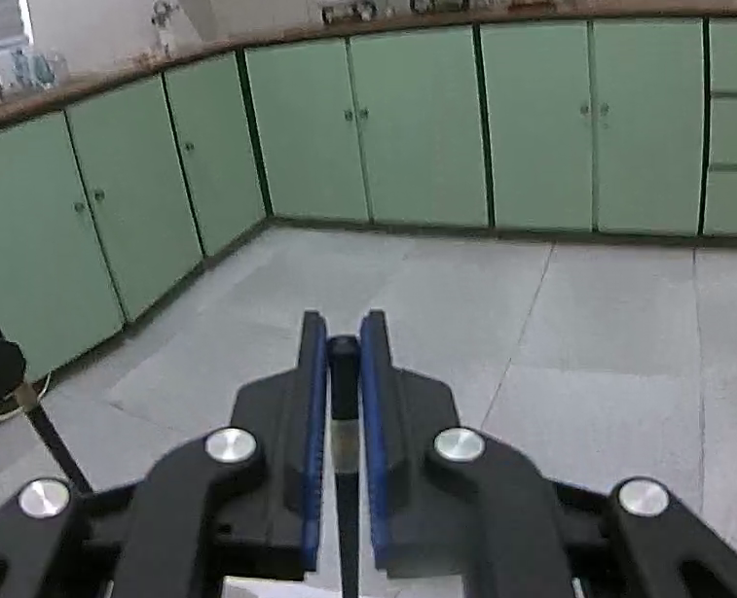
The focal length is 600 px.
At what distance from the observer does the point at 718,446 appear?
1.076m

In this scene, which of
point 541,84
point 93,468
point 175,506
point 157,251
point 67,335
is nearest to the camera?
point 175,506

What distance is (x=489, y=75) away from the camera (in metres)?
1.768

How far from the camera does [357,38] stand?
188.6 centimetres

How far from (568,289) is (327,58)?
113.4 centimetres

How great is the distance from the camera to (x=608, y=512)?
7.3 centimetres

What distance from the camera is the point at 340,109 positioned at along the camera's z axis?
2.060 metres

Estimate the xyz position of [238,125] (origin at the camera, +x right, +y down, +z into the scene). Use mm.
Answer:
(-501, -655, 2178)

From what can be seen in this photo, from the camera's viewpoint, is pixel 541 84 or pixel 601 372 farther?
pixel 541 84

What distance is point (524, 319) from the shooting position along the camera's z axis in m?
1.623

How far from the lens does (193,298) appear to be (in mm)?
1991

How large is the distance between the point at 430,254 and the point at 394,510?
199.2cm

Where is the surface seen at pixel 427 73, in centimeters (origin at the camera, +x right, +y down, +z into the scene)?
(20.0, -73.3, 185.1)

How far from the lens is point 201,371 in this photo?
1.600 m

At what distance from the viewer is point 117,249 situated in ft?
5.578

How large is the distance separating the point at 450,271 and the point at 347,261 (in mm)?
386

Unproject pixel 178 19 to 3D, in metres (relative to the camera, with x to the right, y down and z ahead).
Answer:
(-0.855, -1.227, 2.360)

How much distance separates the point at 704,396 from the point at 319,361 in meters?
1.367

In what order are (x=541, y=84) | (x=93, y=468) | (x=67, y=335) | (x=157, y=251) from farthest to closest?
1. (x=157, y=251)
2. (x=541, y=84)
3. (x=67, y=335)
4. (x=93, y=468)

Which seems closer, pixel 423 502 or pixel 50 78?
pixel 423 502

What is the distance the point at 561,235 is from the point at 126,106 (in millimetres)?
1493

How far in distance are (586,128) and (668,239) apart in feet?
1.570

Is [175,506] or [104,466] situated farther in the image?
[104,466]
